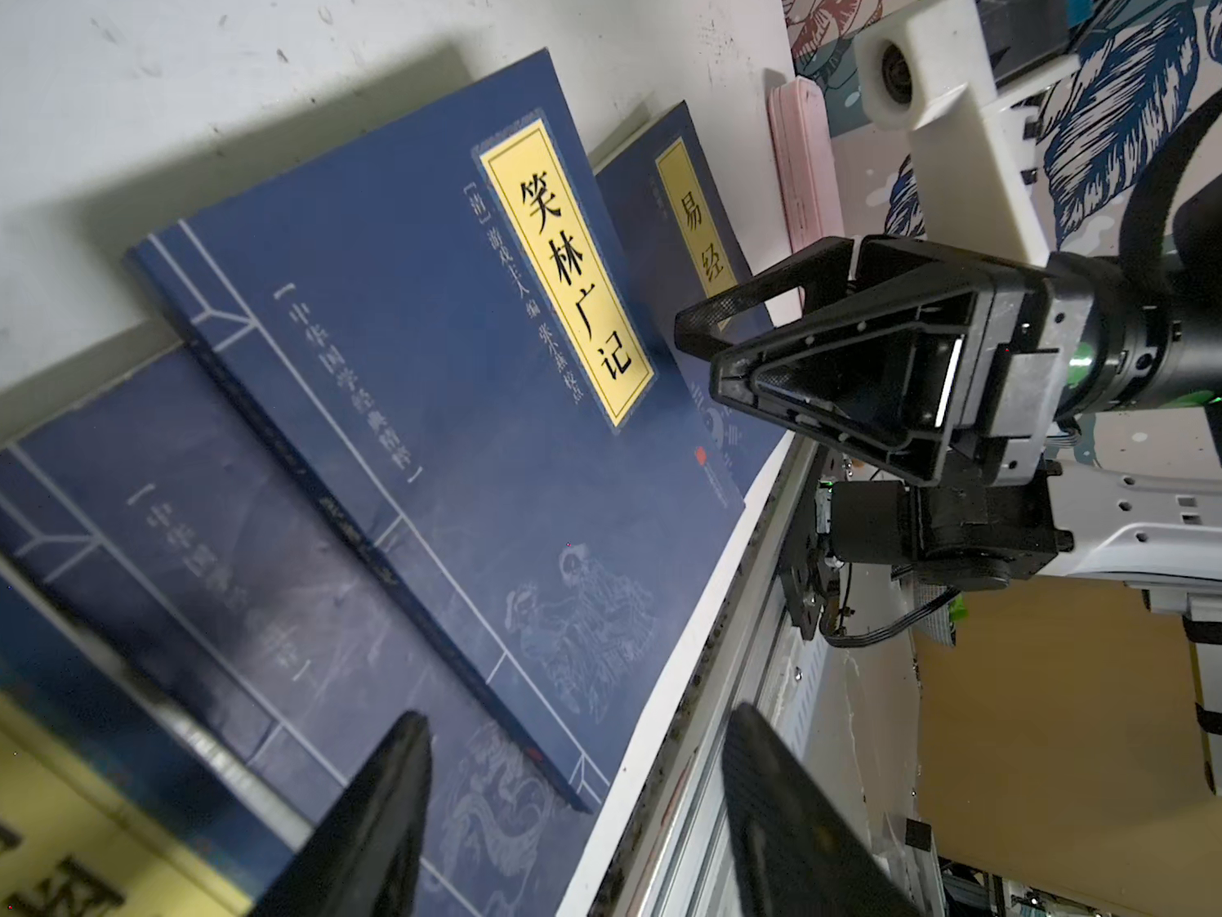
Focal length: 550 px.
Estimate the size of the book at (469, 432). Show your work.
Real span ~ 18.8 cm
Edges: (337, 150), (621, 757)
Span in pixels = sqrt((621 - 337)**2 + (757 - 150)**2) = 670 px
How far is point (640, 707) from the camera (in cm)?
19.7
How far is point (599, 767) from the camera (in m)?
0.180
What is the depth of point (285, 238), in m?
0.112
